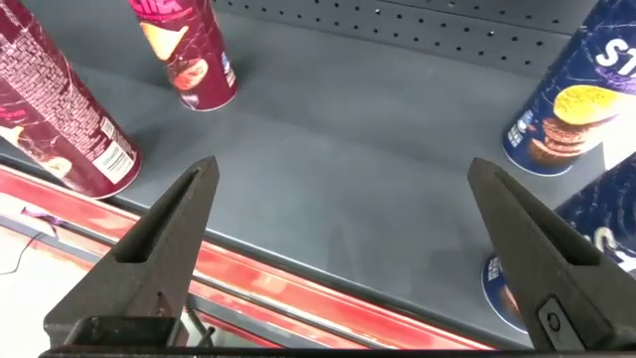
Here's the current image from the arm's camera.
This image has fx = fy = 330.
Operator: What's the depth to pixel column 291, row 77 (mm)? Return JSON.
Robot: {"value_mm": 368}
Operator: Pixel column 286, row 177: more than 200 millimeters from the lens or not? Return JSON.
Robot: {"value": true}
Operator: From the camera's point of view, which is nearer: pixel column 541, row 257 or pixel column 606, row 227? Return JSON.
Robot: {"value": "pixel column 541, row 257"}
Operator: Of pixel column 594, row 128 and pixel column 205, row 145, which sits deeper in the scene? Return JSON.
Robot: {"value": "pixel column 205, row 145"}
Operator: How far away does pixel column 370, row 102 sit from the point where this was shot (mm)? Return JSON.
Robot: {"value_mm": 346}
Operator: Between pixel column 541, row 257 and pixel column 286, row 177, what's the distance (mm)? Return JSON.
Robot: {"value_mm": 231}
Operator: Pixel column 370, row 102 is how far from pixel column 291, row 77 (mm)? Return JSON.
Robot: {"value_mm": 94}
